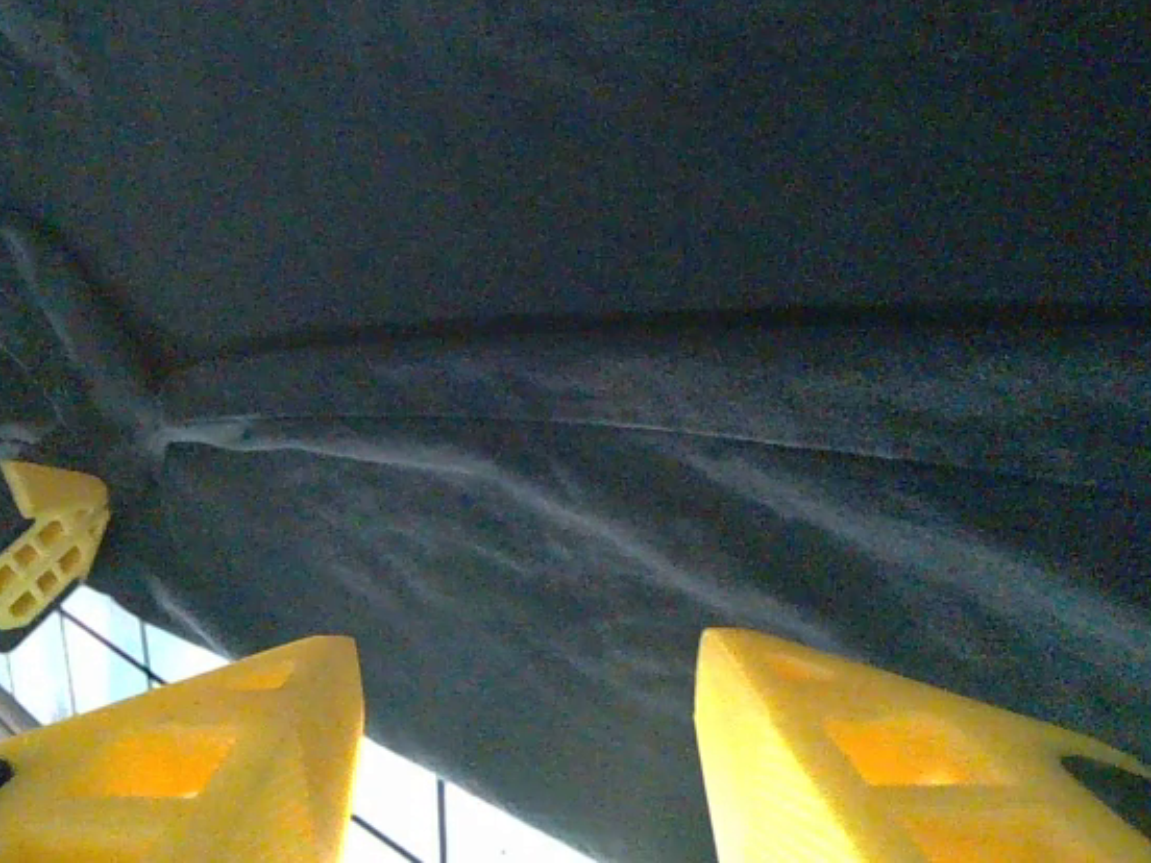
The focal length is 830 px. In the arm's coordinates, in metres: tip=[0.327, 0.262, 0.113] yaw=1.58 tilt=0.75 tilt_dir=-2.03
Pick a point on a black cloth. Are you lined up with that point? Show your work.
Black cloth: at (536, 274)
Where the gripper would land if lowered vertically: (830, 483)
Gap right in the picture ≈ -0.072 m
Gap up in the picture ≈ 0.042 m
Picture right, in the arm's axes = (cos(yaw), sin(yaw)) = (cos(1.58), sin(1.58)) = (-0.009, 1.000)
Picture up, in the arm's axes = (-sin(yaw), cos(yaw)) = (-1.000, -0.009)
Move = gap right × picture right + gap up × picture up = -0.072 × (-0.009, 1.000) + 0.042 × (-1.000, -0.009) = (-0.041, -0.072) m
Goal = tip + move = (0.327, 0.262) + (-0.041, -0.072) = (0.286, 0.190) m
Distance to move = √((-0.041)² + (-0.072)²) = 0.083 m
Lined up (within 0.02 m)? 0.083 ≥ 0.02, so no
